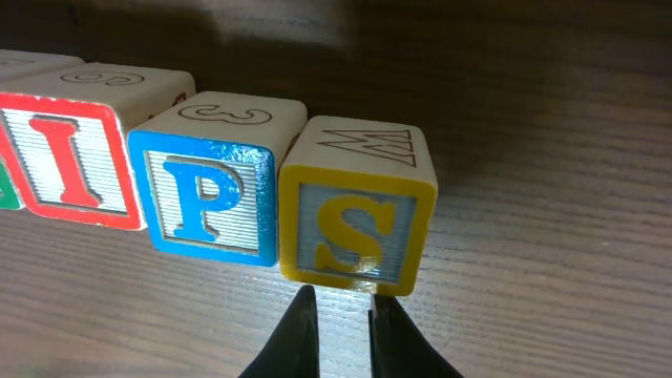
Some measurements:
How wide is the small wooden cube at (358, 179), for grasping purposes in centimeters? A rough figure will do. 3 cm
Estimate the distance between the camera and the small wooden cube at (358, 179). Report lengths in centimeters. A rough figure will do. 6 cm
